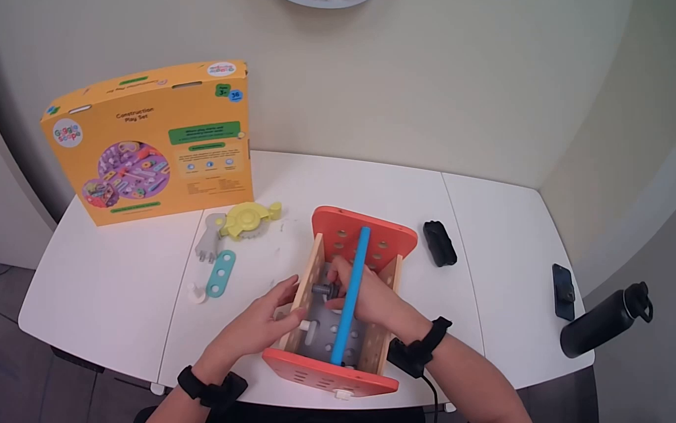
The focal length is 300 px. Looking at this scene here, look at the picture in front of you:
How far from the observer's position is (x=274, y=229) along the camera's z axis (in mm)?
627

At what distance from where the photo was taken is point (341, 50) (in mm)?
538

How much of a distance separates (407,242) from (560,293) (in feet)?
1.770

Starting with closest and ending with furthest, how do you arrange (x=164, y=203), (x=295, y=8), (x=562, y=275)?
(x=295, y=8)
(x=164, y=203)
(x=562, y=275)

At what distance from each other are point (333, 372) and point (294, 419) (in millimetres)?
207

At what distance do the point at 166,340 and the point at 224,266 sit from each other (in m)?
0.183

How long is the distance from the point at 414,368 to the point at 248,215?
0.421 metres

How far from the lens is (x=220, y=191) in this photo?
61.4 cm

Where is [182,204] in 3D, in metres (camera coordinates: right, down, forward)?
(-0.341, -0.018, 0.607)

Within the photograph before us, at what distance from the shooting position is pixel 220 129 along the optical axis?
0.496 metres

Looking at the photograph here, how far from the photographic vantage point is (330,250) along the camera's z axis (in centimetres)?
54.7

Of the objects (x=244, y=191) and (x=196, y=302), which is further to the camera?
(x=244, y=191)

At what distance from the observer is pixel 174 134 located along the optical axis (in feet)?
1.550

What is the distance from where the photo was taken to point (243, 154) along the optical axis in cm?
55.1

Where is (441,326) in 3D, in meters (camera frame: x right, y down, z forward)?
(0.144, 0.155, 0.377)

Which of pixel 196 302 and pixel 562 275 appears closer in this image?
pixel 196 302

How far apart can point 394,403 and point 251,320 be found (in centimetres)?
28.4

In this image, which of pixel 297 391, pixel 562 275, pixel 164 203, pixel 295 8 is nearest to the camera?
pixel 297 391

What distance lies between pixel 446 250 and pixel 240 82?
0.533 metres

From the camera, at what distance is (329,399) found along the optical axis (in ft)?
1.374

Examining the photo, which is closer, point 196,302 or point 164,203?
point 196,302

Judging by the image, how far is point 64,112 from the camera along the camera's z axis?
34.2 centimetres

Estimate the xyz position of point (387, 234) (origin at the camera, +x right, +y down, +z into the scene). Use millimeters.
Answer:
(80, 37, 488)
